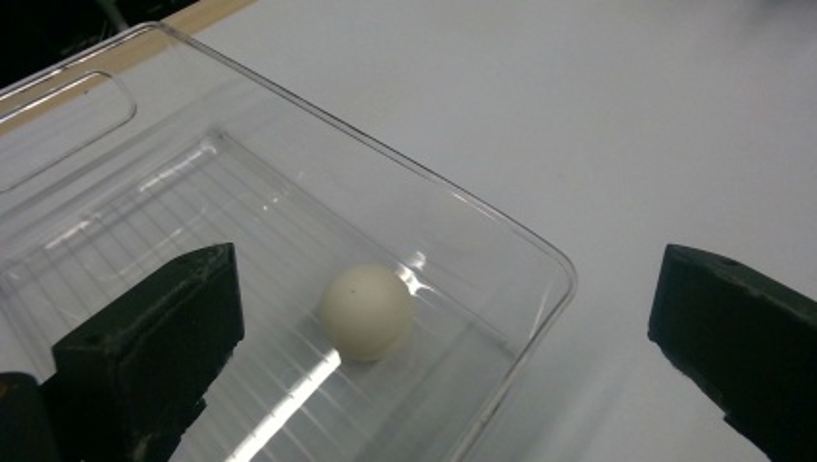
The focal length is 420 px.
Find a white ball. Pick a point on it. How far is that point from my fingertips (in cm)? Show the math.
Where the fingertips would meet: pixel (444, 259), depth ≈ 11.4 cm
White ball: pixel (367, 308), depth ≈ 17.6 cm
Ahead = object depth - fingertip depth = 17.6 - 11.4 = 6.2 cm
Right of the fingertips ≈ -2.7 cm
Down from the fingertips ≈ 2.5 cm
Straight-line distance = sqrt(ahead^2 + right^2 + down^2) = sqrt(6.2^2 + (-2.7)^2 + 2.5^2) = 7.2 cm
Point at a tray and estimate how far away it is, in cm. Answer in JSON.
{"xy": [172, 158], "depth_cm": 28.6}
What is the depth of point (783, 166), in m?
0.25
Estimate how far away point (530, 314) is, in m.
0.20
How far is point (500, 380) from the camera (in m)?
0.19
